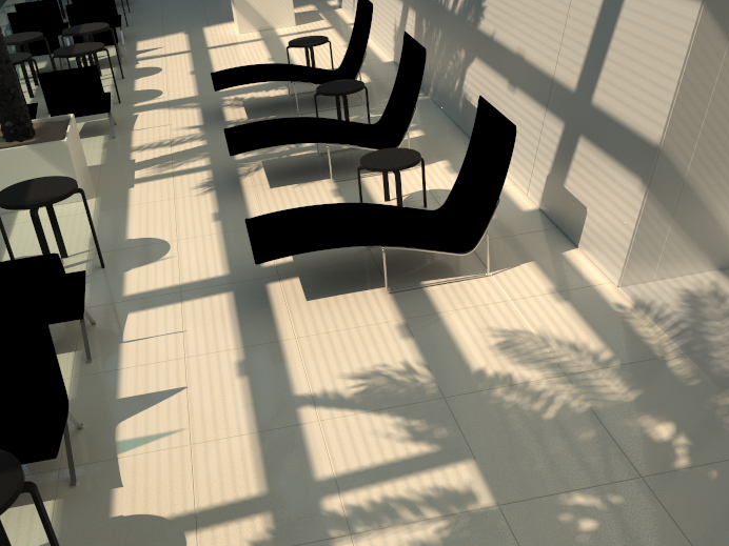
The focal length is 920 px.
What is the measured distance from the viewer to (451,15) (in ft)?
37.5

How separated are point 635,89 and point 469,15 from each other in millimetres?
4137

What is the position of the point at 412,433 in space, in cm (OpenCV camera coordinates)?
(29, 98, 555)

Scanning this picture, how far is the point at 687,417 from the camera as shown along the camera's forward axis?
545 centimetres

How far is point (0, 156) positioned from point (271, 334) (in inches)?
170

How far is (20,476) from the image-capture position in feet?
13.8

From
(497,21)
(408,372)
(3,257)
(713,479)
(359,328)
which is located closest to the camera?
(713,479)

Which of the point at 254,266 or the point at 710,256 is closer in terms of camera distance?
the point at 710,256

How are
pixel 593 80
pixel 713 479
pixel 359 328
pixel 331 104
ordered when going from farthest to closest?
pixel 331 104 → pixel 593 80 → pixel 359 328 → pixel 713 479

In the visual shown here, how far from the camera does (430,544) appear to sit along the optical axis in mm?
4631

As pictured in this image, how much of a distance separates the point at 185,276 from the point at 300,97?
17.6ft

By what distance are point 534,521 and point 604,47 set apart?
4.24 meters

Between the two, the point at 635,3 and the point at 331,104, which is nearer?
the point at 635,3

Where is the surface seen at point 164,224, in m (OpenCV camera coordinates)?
(-1.93, -0.45, 9.09)

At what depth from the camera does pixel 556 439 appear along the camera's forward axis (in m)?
5.37

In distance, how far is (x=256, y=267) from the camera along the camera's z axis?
7986 mm

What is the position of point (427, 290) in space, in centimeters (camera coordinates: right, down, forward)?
(49, 15, 728)

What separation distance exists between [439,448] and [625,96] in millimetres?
3268

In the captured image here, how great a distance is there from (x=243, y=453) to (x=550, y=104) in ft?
15.0

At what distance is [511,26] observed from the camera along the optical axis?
9.51 metres

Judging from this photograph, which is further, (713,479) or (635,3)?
(635,3)

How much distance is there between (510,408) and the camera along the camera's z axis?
5.70 m

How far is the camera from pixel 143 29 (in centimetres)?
1801
